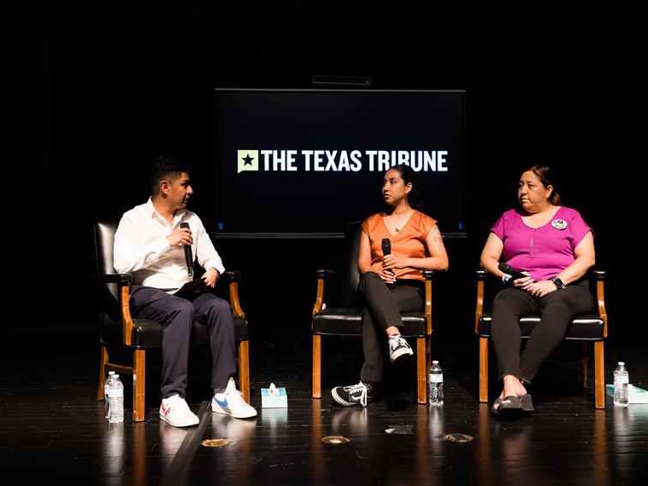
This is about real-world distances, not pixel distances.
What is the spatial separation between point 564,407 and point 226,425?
1638 millimetres

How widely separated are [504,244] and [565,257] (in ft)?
1.07

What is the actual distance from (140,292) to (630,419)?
2.36 metres

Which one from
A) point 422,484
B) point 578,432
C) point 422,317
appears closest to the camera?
point 422,484

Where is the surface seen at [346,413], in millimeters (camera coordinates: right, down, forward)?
(107, 807, 3596)

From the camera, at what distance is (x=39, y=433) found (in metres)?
3.20

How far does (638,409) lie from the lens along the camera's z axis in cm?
365

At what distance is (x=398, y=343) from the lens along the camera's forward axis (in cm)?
359

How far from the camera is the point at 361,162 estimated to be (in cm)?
646

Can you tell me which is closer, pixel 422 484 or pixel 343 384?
pixel 422 484

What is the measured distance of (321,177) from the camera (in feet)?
21.3

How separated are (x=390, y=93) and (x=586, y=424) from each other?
3.78 m

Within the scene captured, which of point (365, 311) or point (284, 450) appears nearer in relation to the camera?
point (284, 450)

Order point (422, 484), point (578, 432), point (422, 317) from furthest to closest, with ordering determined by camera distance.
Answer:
1. point (422, 317)
2. point (578, 432)
3. point (422, 484)

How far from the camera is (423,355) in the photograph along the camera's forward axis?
379 centimetres

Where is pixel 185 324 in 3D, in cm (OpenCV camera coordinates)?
(-64, 37, 346)

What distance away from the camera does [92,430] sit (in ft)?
10.7

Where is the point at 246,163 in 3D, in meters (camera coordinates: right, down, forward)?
(-0.66, -0.68, 6.43)

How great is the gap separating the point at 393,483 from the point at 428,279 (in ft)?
5.05

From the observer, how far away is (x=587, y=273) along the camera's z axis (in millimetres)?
4043

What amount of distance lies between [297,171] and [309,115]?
487 mm

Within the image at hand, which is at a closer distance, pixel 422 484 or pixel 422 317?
pixel 422 484

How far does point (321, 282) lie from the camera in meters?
4.11
